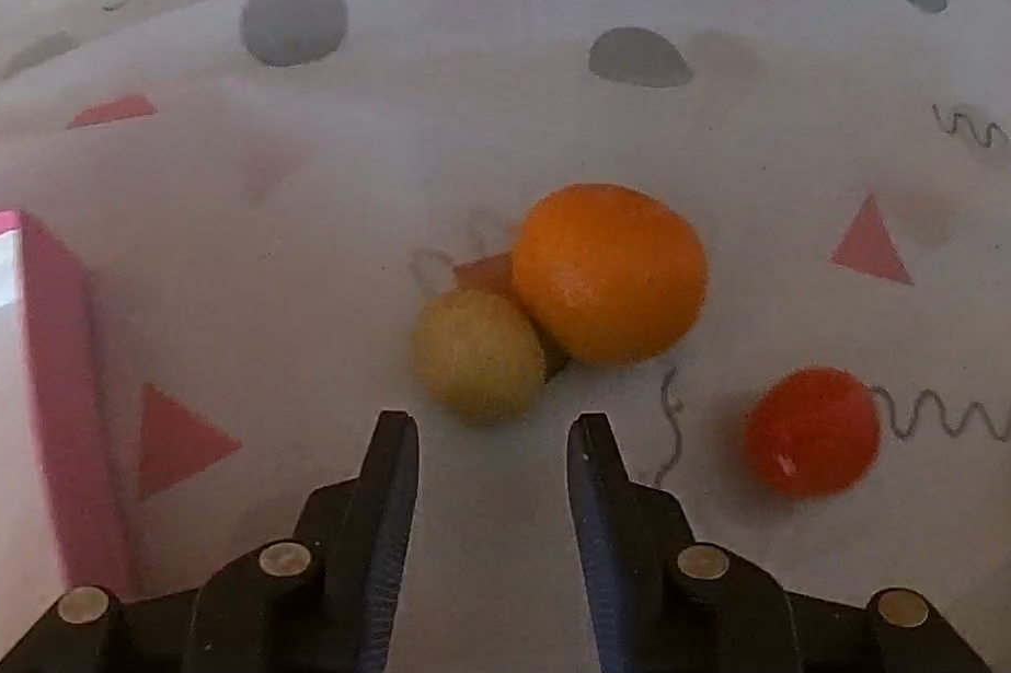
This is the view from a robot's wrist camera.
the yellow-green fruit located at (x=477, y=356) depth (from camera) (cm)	13
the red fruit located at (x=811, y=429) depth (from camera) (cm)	12
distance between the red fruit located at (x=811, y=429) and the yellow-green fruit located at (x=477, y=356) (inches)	3
